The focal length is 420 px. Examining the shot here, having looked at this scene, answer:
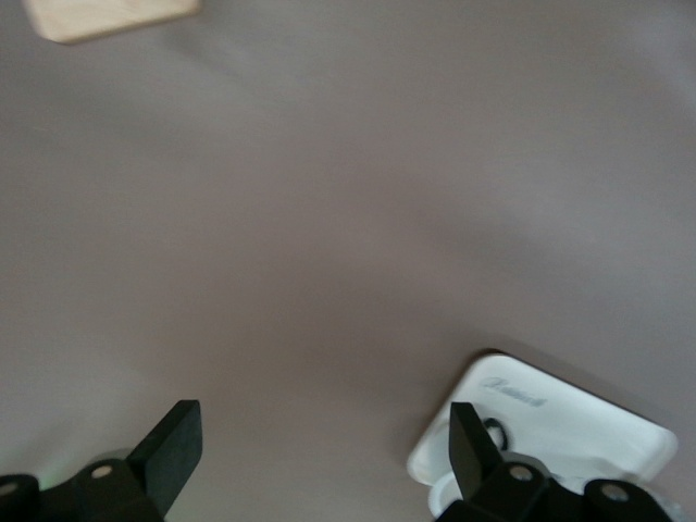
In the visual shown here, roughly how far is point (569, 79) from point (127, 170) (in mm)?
485

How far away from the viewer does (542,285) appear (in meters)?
0.504

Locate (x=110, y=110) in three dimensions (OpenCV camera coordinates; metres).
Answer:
(-0.258, -0.166, 0.448)

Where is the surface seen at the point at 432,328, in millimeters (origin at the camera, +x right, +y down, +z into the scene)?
(100, 78, 523)

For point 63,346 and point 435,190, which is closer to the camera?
point 435,190

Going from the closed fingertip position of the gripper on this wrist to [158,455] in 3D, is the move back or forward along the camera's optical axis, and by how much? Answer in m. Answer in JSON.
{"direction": "back", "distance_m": 0.047}

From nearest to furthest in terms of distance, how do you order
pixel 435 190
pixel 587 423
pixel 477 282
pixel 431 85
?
1. pixel 431 85
2. pixel 435 190
3. pixel 477 282
4. pixel 587 423

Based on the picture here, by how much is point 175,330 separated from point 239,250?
13.6cm

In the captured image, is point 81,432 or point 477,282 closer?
point 477,282

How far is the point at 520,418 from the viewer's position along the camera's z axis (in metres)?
0.557

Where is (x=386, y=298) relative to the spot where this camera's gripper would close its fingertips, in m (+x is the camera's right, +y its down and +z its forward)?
(0.053, -0.023, 0.346)

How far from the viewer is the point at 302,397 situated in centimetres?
55.3

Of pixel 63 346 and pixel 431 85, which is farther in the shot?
pixel 63 346

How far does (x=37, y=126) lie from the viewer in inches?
17.84

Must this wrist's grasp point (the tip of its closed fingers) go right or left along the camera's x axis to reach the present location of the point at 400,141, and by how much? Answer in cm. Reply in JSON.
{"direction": "right", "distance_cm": 6.4}

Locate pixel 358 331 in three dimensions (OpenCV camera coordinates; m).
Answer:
(0.008, 0.081, 0.524)

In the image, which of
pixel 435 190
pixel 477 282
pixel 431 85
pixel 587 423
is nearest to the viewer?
pixel 431 85

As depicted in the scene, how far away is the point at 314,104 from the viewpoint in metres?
0.445

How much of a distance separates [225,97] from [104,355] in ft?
1.173

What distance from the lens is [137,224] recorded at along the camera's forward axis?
0.485 meters

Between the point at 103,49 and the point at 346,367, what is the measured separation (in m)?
0.445

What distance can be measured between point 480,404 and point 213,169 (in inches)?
17.32

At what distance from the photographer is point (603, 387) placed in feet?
1.794

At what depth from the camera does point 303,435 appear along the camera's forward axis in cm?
57.1

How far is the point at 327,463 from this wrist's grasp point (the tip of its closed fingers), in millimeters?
473

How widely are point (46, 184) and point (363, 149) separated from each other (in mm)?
360

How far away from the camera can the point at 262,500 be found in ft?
1.989
